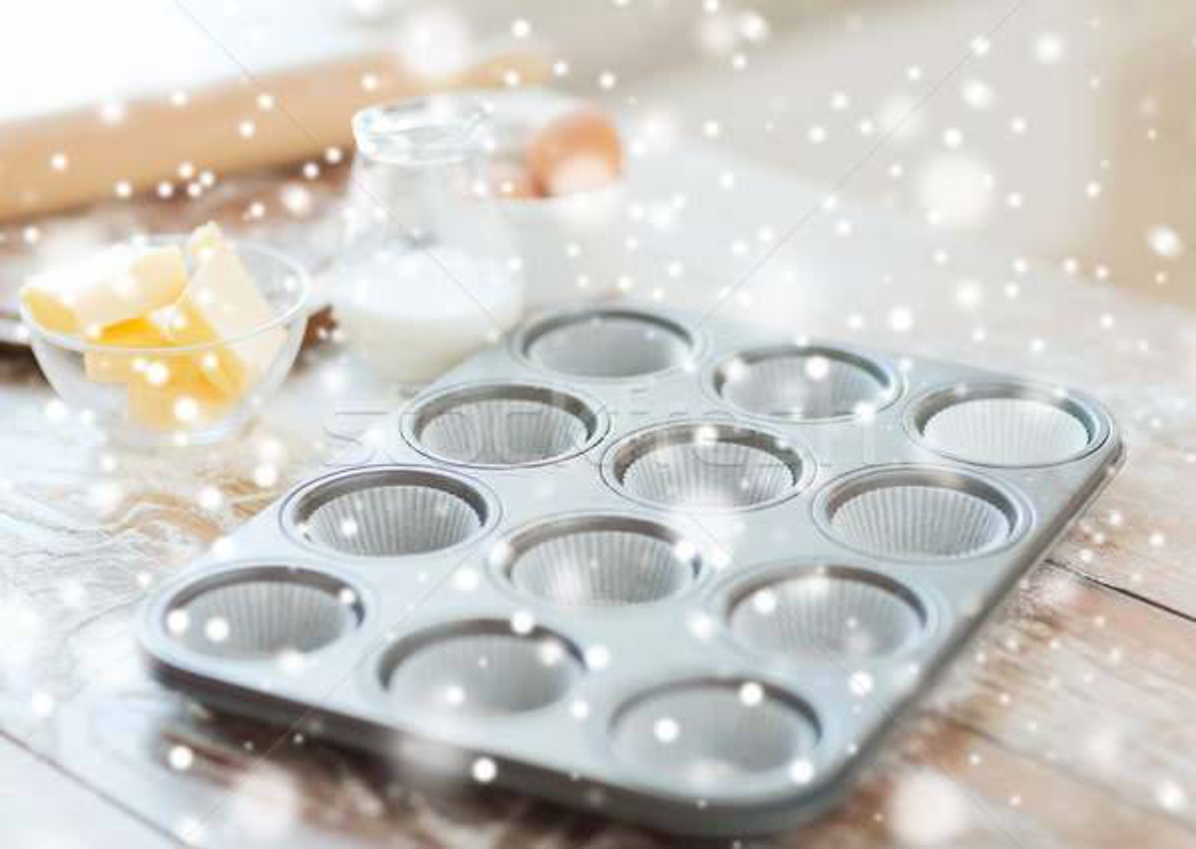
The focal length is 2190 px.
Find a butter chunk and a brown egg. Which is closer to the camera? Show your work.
Butter chunk: pixel (224, 317), depth ≈ 86.6 cm
Brown egg: pixel (575, 148), depth ≈ 100.8 cm
Depths: 86.6 < 100.8
Answer: butter chunk
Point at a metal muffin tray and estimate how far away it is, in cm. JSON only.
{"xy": [642, 568], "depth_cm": 79.1}
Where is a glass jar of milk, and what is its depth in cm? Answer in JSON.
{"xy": [423, 240], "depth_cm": 94.4}
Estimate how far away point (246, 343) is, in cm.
86.3
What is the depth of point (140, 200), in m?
1.13
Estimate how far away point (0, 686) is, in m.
0.75
